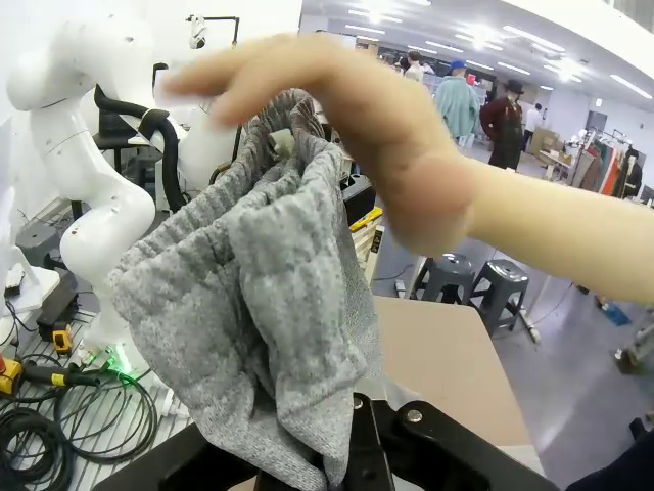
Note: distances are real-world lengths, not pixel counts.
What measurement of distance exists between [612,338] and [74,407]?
10.778ft

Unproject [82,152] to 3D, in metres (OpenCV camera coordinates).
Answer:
(-0.458, -0.192, 0.567)

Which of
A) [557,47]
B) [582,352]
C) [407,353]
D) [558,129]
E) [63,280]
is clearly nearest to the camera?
[407,353]

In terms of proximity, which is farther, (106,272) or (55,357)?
(55,357)

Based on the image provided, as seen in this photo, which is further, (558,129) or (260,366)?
(558,129)

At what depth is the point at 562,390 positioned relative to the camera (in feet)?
5.93

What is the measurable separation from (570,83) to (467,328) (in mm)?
6321

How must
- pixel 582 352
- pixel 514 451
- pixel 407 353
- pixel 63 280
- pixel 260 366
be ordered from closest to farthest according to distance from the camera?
pixel 260 366 → pixel 514 451 → pixel 407 353 → pixel 63 280 → pixel 582 352

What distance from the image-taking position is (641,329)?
1.90 meters

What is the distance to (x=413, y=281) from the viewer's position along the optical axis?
2.28 m

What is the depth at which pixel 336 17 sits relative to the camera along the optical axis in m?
5.50

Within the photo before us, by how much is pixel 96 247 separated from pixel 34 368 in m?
0.40

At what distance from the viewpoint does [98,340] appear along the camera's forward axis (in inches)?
27.40

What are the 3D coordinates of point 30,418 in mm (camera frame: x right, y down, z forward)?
(-612, 335, 528)

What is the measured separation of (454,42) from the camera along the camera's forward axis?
5083 mm

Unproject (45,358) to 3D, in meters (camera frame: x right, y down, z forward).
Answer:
(-0.687, 0.249, 0.691)

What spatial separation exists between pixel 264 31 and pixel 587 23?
3596 mm

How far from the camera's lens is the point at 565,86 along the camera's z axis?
4919mm

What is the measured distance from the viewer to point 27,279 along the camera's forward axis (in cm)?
79.7

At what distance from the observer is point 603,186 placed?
12.152 feet

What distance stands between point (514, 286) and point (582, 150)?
9.980 ft

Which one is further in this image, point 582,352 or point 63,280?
point 582,352

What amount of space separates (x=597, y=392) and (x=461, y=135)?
9.015 ft
